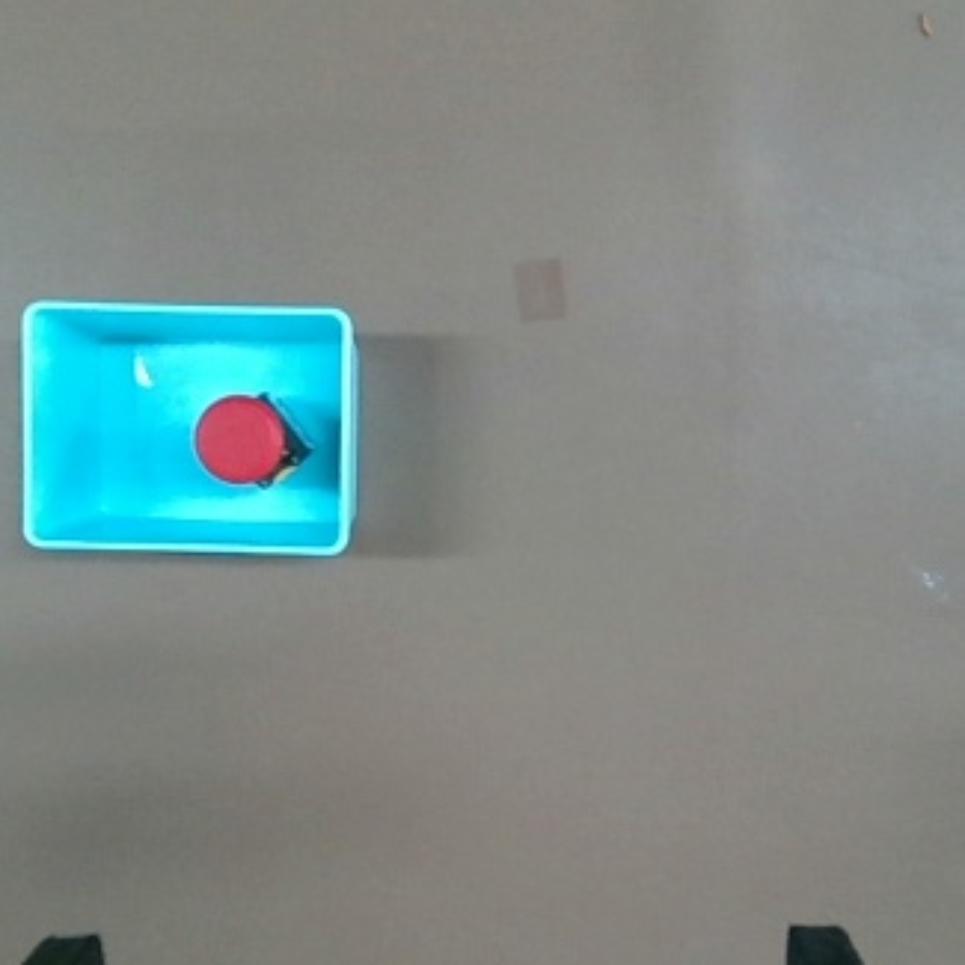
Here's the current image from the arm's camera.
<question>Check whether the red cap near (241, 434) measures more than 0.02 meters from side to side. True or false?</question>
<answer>true</answer>
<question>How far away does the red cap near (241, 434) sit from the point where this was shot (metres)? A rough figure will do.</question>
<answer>0.50 meters</answer>
